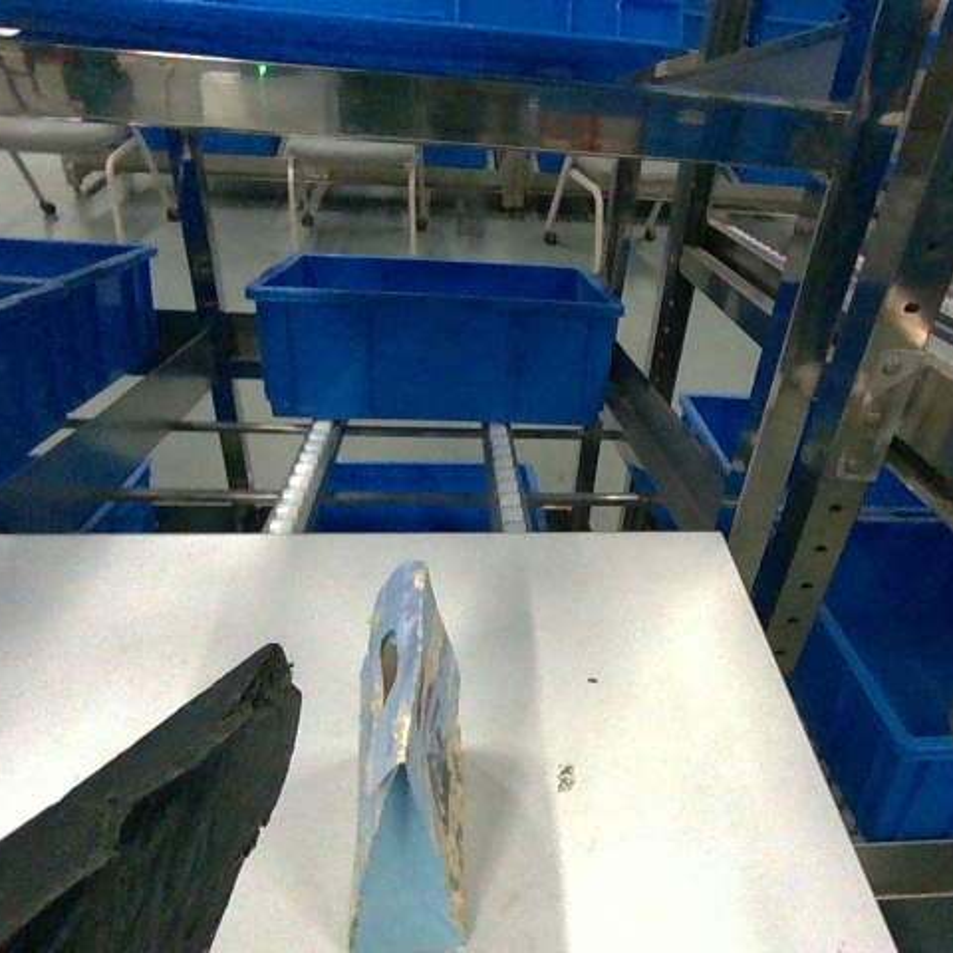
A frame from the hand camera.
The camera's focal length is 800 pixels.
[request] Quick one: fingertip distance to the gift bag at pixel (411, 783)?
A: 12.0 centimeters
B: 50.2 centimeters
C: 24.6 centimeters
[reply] C
